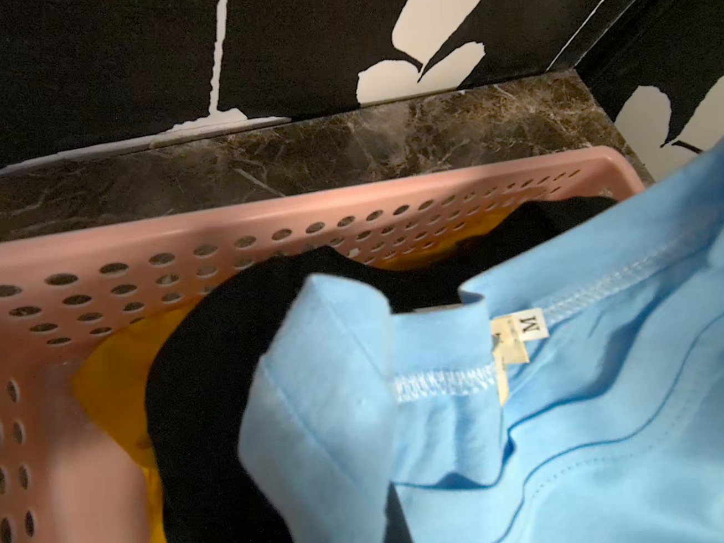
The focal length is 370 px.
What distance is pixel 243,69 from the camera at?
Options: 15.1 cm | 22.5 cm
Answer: 22.5 cm
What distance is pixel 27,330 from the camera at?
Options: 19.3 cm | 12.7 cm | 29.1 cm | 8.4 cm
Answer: 12.7 cm
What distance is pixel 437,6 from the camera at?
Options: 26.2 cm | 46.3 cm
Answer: 26.2 cm
